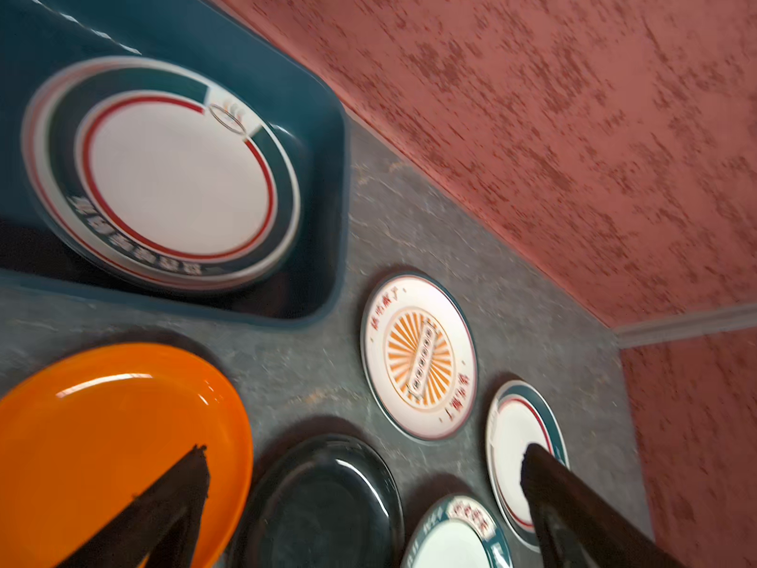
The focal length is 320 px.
What lateral and vertical jog brings the TCP onto the line toward the black plate near (322, 515) (centimetres)? Format: JSON Positive means right and down.
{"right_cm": -3, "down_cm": 19}
Is the matching teal-rimmed plate near (162, 174) inside 40 cm of the manipulator's finger tips? Format: JSON
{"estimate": true}
Approach-axis distance from fingertips to the black plate near (322, 515), please. I need it in centimetres. Format: JSON
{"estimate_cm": 9}
